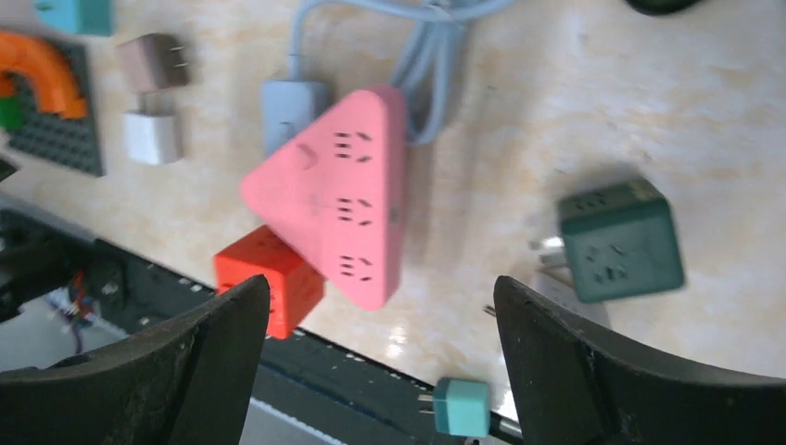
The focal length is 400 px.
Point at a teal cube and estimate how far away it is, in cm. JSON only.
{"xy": [462, 412], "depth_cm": 33.6}
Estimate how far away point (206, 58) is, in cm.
33.1
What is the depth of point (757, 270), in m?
0.254
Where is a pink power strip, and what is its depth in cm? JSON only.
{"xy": [323, 190], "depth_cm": 25.9}
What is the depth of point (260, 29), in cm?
30.7
